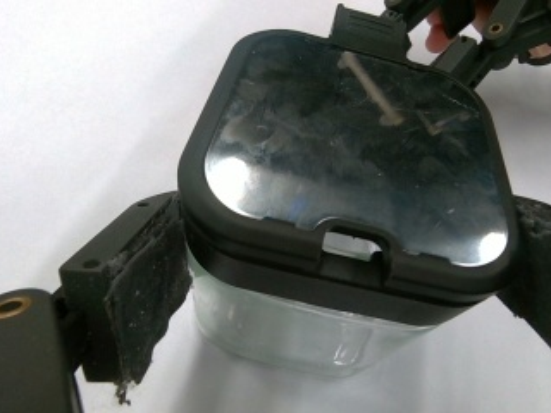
Input: Before the grasp: does the lid fit within a 0.039 metres grip aperture?
A: Yes
B: No
Output: B
Input: What's the camera's distance to the lid?
A: 0.338 metres
B: 0.170 metres
C: 0.085 metres
D: 0.675 metres
Output: C
